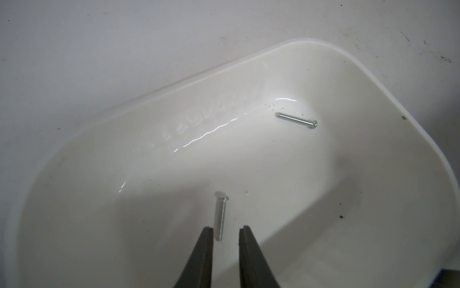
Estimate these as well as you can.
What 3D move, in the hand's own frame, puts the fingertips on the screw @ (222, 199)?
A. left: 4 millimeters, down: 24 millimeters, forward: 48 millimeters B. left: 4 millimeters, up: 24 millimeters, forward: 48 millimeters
A.
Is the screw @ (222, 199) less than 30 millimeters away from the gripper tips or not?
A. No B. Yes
A.
